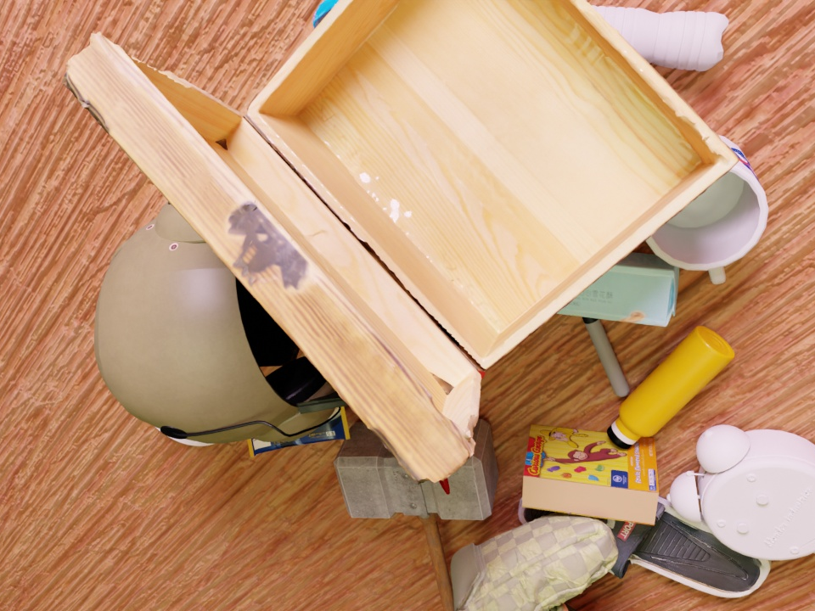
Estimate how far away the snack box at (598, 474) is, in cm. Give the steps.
Edge pixels: (524, 465), (657, 483)
Real size ≈ 13.8 cm
Apparent size = √((657 - 524)² + (483 - 465)²) = 134 px
Focal length ≈ 780 px
Depth = focal length × real size / apparent size = 780 × 13.8 / 134 = 80.3 cm
